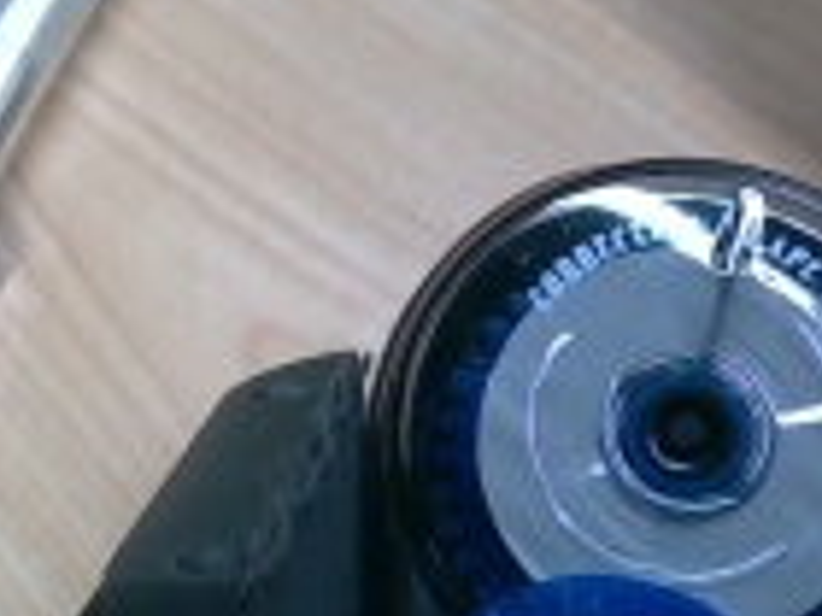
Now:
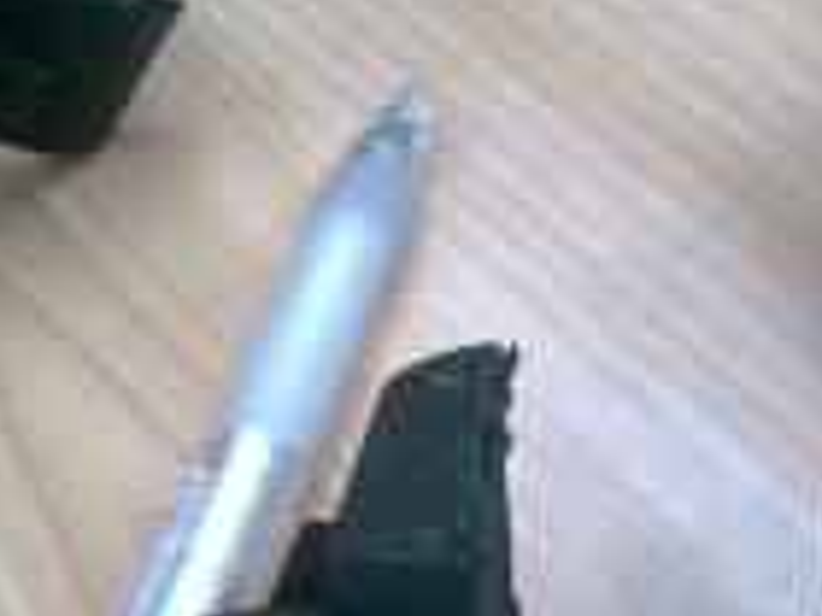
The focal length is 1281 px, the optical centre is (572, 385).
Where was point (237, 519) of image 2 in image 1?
[33, 20]
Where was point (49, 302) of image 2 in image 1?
out of view
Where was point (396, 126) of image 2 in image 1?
out of view
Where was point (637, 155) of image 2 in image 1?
out of view
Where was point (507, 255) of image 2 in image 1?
out of view
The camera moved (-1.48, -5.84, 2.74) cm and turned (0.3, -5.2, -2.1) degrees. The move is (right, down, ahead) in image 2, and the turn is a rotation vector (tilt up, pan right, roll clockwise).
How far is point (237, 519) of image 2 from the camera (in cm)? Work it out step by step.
Same point in image 1: (33, 20)
Lens distortion: small
Corrected for the turn = (33, 20) rotated by (-0.3, 5.2, 2.1) degrees = (179, 22)
Parallax in y = 22 - 519 = -497 px
Pixels from centre = 22 - 385 = -363 px
Depth = (focal length * move down - pixels from centre * move ahead) / parallax = (1281 * (-5.84) - (-363) * 2.74) / (-497) = (-7481.04 - (-994.62)) / (-497) = -6486.42 / (-497) = 13.1 cm
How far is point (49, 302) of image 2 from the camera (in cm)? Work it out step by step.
Same point in image 1: out of view, so can't triangulate
Depth ≈ 15.6 cm
